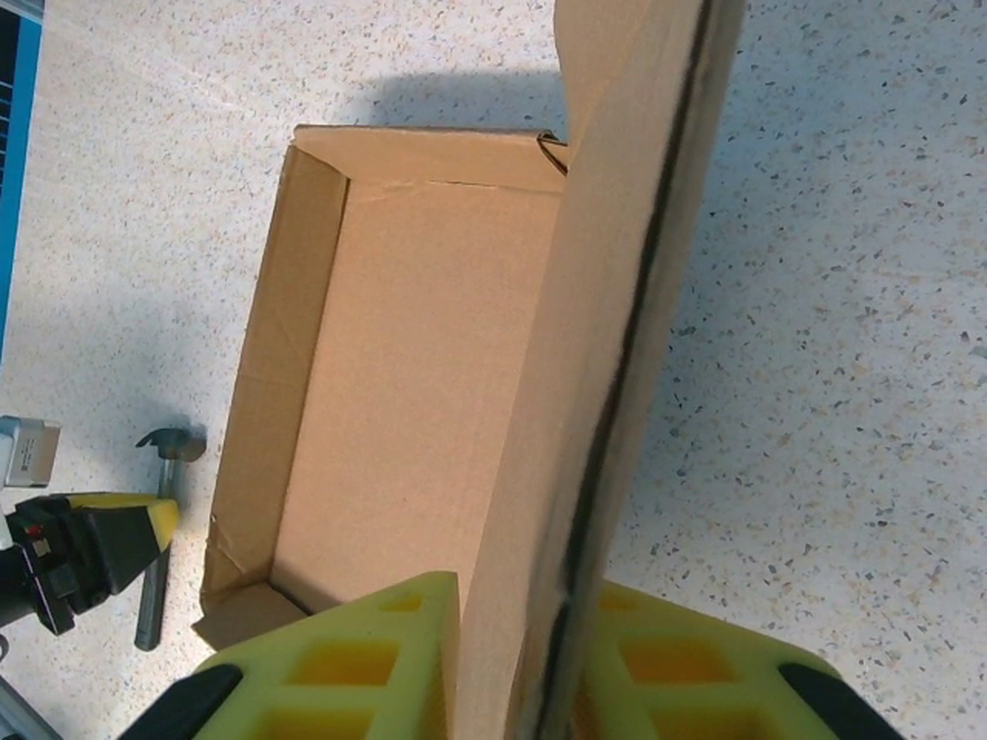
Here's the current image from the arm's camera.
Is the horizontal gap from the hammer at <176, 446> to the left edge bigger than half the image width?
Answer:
no
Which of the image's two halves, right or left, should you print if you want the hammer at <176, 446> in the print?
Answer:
left
